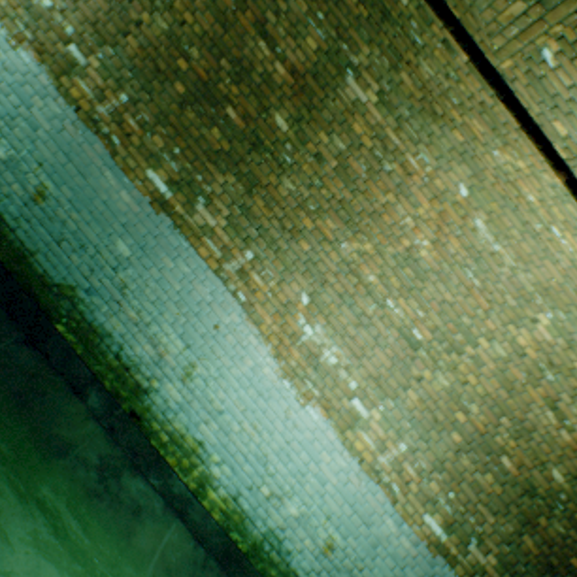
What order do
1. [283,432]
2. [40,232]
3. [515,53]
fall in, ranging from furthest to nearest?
[283,432]
[40,232]
[515,53]

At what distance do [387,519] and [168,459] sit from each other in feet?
8.42

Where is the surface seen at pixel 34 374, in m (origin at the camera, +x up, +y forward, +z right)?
(-0.82, 6.13, -2.50)

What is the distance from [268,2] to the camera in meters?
5.81

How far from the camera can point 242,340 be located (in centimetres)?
679

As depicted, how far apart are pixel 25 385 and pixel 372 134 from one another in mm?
4192

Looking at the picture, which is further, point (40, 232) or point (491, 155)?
point (40, 232)

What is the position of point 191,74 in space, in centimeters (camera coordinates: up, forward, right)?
(235, 643, -105)

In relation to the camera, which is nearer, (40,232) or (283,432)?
(40,232)

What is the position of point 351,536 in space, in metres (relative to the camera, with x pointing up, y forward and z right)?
(-2.76, 7.04, 0.72)

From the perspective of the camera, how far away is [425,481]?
710 cm

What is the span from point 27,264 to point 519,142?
5.01 metres

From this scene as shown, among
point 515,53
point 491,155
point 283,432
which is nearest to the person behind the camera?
point 515,53

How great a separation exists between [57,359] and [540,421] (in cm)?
524

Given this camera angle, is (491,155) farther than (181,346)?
No

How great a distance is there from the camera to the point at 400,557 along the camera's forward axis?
712 centimetres

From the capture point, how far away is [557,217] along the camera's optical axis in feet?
15.8

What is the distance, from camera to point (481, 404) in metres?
6.87

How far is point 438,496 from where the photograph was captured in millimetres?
7128

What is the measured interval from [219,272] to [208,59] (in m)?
2.32

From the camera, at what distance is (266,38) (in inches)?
237

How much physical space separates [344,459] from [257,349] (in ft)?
5.21

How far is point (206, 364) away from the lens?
676cm
